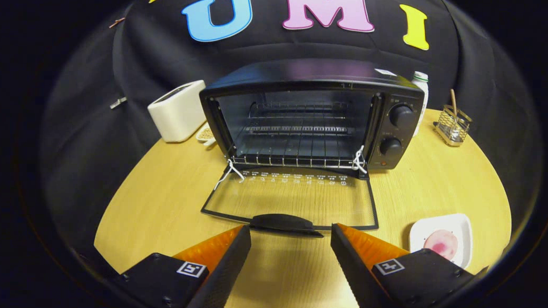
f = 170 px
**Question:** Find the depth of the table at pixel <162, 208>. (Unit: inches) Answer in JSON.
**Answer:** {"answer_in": 11.8}

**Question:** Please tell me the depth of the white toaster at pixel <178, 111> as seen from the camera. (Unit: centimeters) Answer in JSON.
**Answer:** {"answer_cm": 44.8}

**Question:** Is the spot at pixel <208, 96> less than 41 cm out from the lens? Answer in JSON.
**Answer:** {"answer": true}

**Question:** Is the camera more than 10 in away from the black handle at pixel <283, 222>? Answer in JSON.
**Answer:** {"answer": false}

